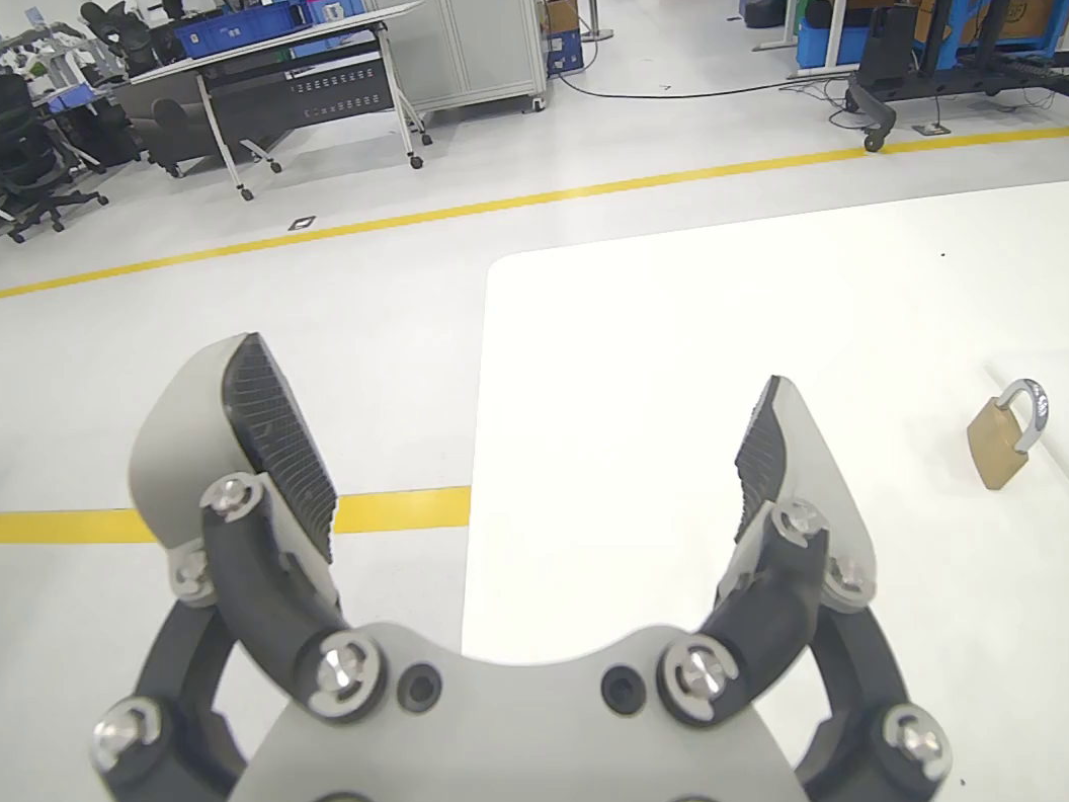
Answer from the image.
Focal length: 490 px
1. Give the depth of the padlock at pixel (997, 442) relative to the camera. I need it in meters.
0.262
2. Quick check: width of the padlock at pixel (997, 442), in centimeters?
3.4
